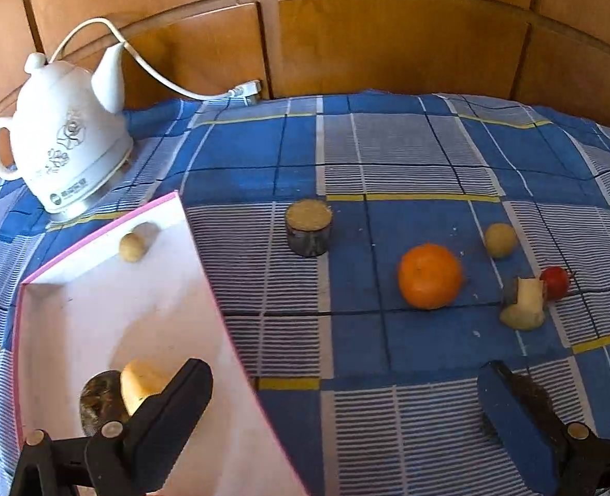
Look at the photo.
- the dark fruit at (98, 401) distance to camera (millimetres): 141
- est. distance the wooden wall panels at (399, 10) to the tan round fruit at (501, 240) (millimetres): 333
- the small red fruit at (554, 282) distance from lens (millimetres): 175
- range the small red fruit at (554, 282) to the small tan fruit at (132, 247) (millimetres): 321
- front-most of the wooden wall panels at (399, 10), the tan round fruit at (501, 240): tan round fruit
